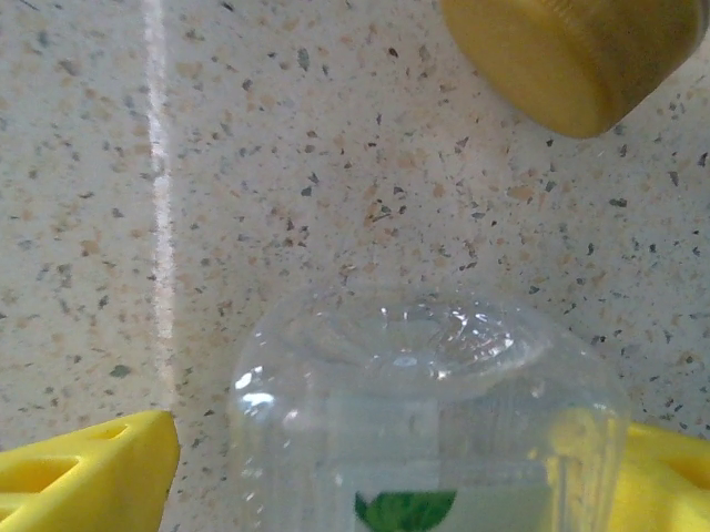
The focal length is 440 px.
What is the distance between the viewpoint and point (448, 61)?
97 millimetres

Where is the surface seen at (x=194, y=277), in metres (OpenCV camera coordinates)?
(-0.040, 0.002, 0.106)

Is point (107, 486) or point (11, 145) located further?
point (11, 145)

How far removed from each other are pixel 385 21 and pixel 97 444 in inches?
3.99

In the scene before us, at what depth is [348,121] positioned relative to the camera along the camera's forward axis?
9.9 centimetres

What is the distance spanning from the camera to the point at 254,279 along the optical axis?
10.6cm

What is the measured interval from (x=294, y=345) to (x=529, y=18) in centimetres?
8.1

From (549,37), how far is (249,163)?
6.6 centimetres

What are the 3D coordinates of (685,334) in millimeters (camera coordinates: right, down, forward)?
(86, 17, 112)

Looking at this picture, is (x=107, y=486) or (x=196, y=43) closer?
(x=107, y=486)

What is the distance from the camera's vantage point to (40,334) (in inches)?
4.25

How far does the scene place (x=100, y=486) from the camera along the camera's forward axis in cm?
6.7

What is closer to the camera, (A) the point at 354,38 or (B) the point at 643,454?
(B) the point at 643,454

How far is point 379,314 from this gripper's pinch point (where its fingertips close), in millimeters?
28

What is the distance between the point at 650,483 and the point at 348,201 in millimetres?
77

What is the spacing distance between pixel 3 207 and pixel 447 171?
4.14 inches

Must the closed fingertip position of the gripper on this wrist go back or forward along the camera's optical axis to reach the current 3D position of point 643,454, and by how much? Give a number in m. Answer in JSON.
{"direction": "back", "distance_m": 0.024}

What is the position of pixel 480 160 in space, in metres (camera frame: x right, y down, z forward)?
(0.029, -0.026, 0.102)

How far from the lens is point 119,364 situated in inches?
4.33

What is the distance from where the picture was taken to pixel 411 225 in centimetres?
10.5

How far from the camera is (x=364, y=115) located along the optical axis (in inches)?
3.91

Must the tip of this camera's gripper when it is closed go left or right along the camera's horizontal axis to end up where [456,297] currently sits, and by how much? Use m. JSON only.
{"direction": "right", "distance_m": 0.023}

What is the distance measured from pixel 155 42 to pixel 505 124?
0.265 ft

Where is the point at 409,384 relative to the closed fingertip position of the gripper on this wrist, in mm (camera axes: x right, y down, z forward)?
(11, -9, 6)

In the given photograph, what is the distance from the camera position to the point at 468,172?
4.03 inches
